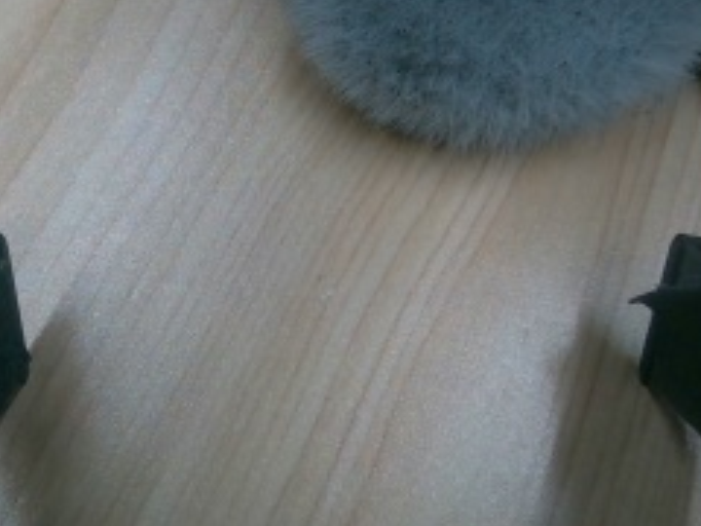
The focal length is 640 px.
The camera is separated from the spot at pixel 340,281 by 0.101 meters.
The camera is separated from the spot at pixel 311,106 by 0.114 meters.
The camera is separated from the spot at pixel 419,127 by 0.108 meters.
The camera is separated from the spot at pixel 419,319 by 0.100 meters.
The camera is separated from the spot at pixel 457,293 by 0.103 meters.
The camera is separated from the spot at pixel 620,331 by 0.103 meters.
